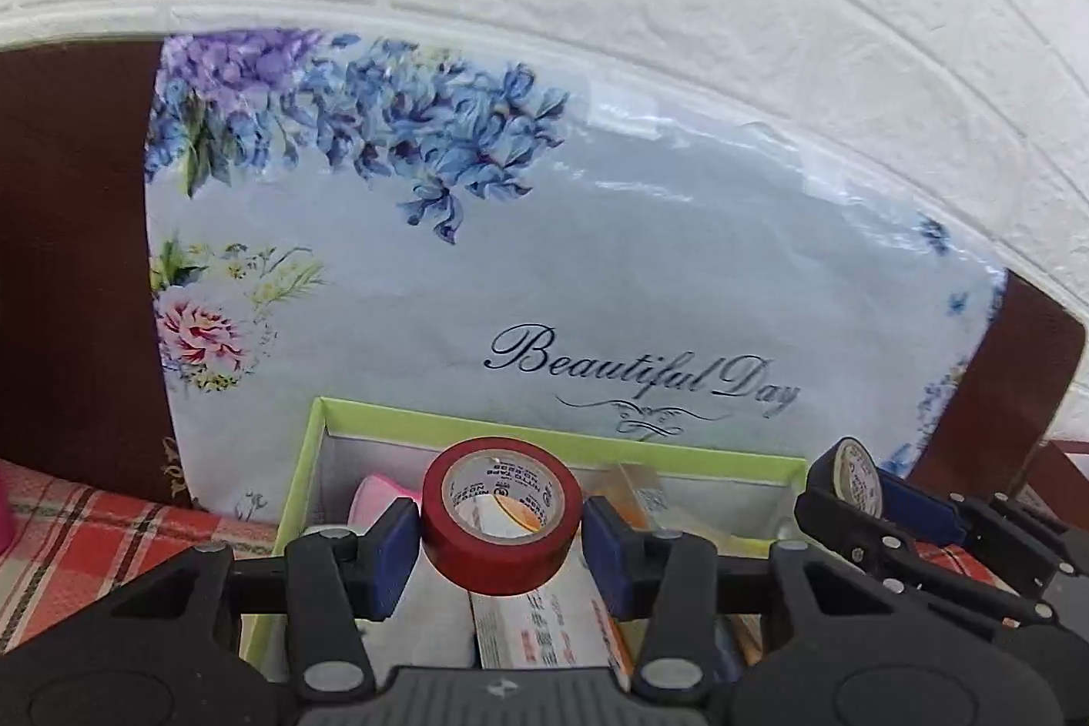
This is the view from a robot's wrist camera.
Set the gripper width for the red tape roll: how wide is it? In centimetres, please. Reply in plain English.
My estimate is 3.6cm.
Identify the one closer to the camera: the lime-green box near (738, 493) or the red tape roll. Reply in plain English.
The red tape roll, it seems.
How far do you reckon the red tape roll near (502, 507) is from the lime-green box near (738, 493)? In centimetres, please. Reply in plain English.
About 22.5cm apart.
